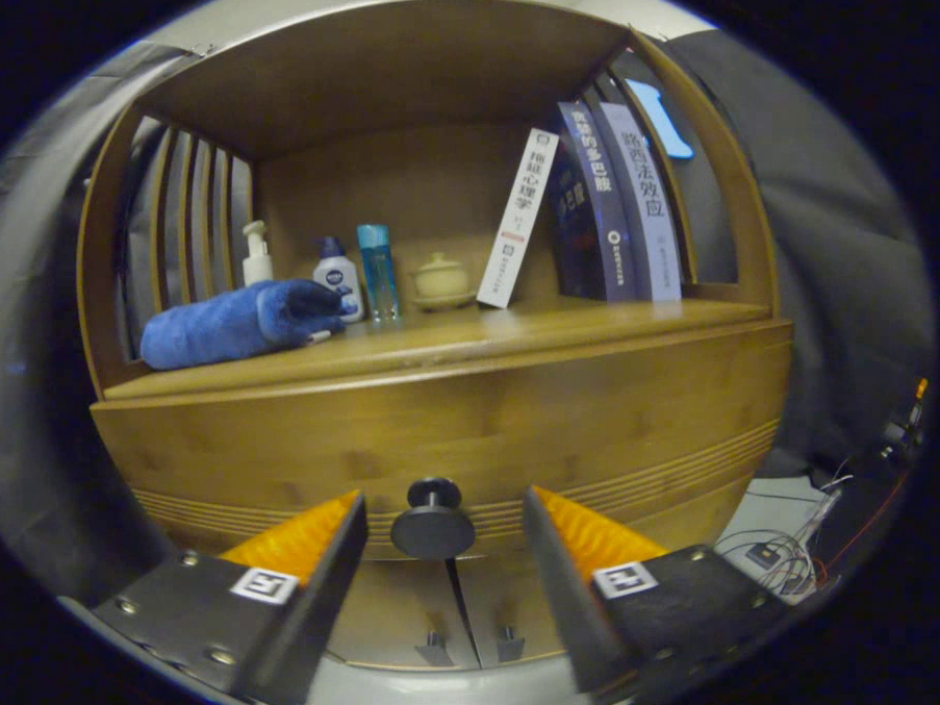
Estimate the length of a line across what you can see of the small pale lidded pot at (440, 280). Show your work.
Physical span ≈ 6.7 cm
Edges: (413, 286), (467, 276)
Apparent span = √((467 - 413)² + (286 - 276)²) = 55 px
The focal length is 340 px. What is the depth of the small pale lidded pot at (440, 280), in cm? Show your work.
Distance from the camera = focal length · physical span / apparent span = 340 · 6.7 / 55 = 41.4 cm
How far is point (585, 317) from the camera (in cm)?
21.9
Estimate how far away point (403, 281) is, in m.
0.496
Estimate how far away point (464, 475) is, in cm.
16.7
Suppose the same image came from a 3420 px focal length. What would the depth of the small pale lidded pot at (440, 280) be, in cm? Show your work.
Distance from the camera = focal length · physical span / apparent span = 3420 · 6.7 / 55 = 416.6 cm
